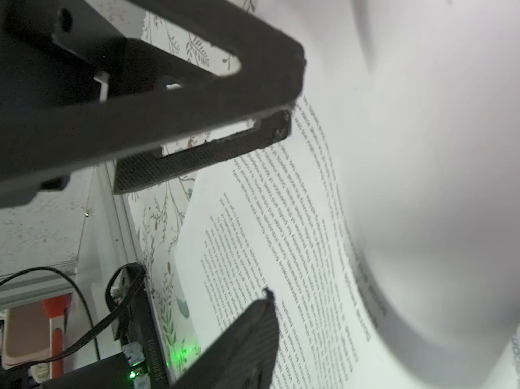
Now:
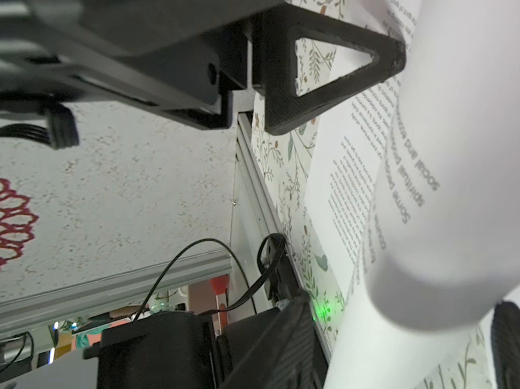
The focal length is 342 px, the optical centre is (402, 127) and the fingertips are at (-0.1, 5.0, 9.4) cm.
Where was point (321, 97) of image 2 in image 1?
[189, 162]
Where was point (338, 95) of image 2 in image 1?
[210, 161]
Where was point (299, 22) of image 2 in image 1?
[170, 73]
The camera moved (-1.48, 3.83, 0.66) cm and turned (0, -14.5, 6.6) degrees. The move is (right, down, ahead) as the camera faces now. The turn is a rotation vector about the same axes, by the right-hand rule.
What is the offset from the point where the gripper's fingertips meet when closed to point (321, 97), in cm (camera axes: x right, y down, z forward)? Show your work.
Same point in image 1: (189, 162)
Lens distortion: small
Corrected for the turn = (189, 162) rotated by (0, 14.5, -6.6) degrees = (299, 175)
Shift in y = 175 − 97 = 78 px
Pixels from centre = 175 − 127 = 48 px
Depth = (focal length × move down − pixels from centre × move ahead) ÷ shift = (342 × 3.83 − 48 × 0.66) ÷ 78 = (1309.86 − 31.68) ÷ 78 = 1278.18 ÷ 78 = 16.4 cm
Right of the camera = (x − centre x) × depth ÷ focal length = (321 − 402) × 16.4 ÷ 342 = -3.9 cm
Down from the camera = (y − centre y) × depth ÷ focal length = (97 − 127) × 16.4 ÷ 342 = -1.4 cm
From the fingertips = (right, down, depth) − fingertips = (-3.9, -1.4, 16.4) − (-0.1, 5.0, 9.4) = (-3.8, -6.4, 7.0) cm
Would closing now pinch that exact spot? no
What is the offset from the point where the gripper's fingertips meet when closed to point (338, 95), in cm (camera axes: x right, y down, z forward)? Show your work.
Same point in image 1: (210, 161)
Lens distortion: small
Corrected for the turn = (210, 161) rotated by (0, 14.5, -6.6) degrees = (316, 173)
Shift in y = 173 − 95 = 78 px
Pixels from centre = 173 − 127 = 46 px
Depth = (focal length × move down − pixels from centre × move ahead) ÷ shift = (342 × 3.83 − 46 × 0.66) ÷ 78 = (1309.86 − 30.36) ÷ 78 = 1279.5 ÷ 78 = 16.4 cm
Right of the camera = (x − centre x) × depth ÷ focal length = (338 − 402) × 16.4 ÷ 342 = -3.1 cm
Down from the camera = (y − centre y) × depth ÷ focal length = (95 − 127) × 16.4 ÷ 342 = -1.5 cm
From the fingertips = (right, down, depth) − fingertips = (-3.1, -1.5, 16.4) − (-0.1, 5.0, 9.4) = (-3.0, -6.5, 7.0) cm
Would closing now pinch that exact spot? no
